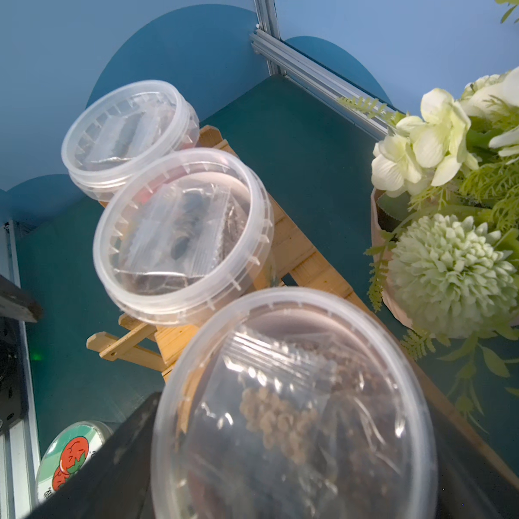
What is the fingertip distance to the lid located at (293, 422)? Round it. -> 2 cm.
